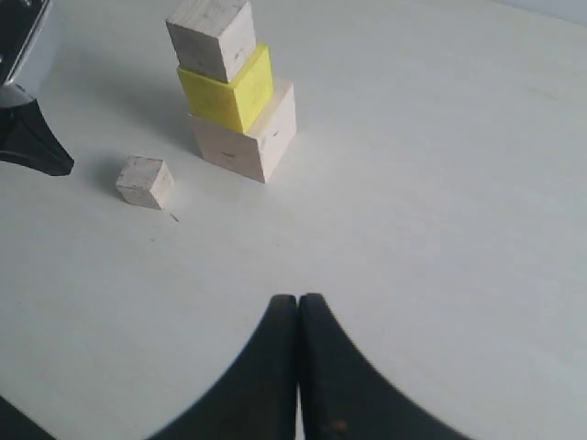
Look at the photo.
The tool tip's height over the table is 0.30 m.
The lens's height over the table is 0.42 m.
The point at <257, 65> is 0.14 m above the table.
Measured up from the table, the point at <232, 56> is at 0.16 m.
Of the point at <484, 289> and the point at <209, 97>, the point at <209, 97> is higher.
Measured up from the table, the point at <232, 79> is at 0.14 m.
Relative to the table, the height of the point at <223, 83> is 0.14 m.
